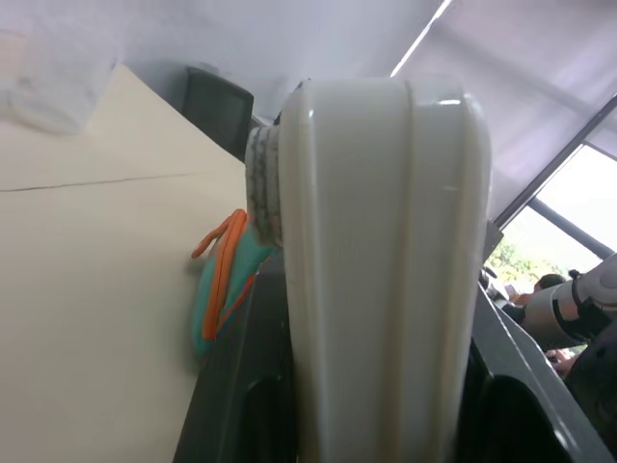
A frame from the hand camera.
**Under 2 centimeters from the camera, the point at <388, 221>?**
no

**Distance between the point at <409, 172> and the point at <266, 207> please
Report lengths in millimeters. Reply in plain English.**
The distance of the point at <409, 172> from the point at <266, 207> is about 24 millimeters.

